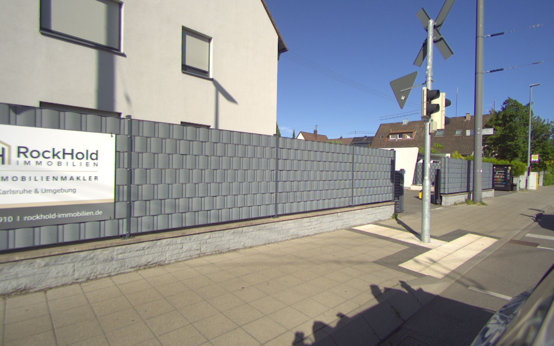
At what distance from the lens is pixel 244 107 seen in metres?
11.0

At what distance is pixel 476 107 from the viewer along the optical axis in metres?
12.9

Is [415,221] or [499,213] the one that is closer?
[415,221]

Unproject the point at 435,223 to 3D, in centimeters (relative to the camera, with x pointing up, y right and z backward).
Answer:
(-131, 427, -787)

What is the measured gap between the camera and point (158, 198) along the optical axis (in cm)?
386

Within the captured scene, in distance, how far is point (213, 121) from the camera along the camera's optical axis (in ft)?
33.0

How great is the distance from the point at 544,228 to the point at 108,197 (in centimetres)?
1046

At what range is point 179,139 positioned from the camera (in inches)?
160

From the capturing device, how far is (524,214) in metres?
10.1

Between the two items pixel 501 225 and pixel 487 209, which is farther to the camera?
pixel 487 209

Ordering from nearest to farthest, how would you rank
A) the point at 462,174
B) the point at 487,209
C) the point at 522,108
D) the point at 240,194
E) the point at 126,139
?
the point at 126,139
the point at 240,194
the point at 487,209
the point at 462,174
the point at 522,108

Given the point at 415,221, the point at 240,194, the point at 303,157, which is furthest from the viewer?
the point at 415,221

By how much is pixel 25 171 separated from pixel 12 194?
0.24m

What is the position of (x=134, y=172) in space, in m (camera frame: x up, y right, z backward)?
(0.01, -1.81, -3.65)

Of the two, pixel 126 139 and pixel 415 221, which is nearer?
pixel 126 139

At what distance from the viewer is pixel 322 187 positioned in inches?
245

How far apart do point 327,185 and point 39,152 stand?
4908 mm

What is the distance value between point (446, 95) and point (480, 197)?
28.8 feet

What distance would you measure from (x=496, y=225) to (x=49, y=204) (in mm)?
9908

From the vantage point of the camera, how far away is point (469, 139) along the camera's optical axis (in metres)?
33.9

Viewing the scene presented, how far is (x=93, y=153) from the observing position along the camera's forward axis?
131 inches

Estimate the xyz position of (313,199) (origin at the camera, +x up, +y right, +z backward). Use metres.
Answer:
(-0.53, 0.76, -6.04)

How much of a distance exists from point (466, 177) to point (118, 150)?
46.6 ft
